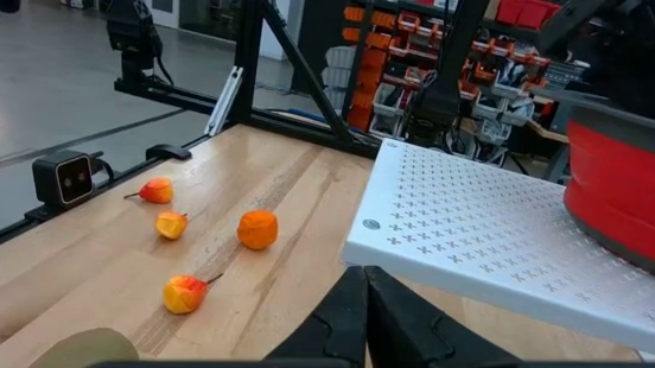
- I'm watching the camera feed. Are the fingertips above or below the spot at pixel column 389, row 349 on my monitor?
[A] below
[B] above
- [B]
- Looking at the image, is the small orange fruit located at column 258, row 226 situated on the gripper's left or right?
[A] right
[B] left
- [B]
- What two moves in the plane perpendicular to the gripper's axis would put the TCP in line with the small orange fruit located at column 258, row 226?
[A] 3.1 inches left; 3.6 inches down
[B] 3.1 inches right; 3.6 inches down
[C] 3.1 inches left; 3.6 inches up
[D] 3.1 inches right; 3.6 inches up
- [A]
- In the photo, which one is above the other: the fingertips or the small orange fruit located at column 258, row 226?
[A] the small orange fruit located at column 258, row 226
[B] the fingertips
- [A]
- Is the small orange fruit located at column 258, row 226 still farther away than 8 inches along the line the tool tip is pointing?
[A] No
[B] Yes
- [B]
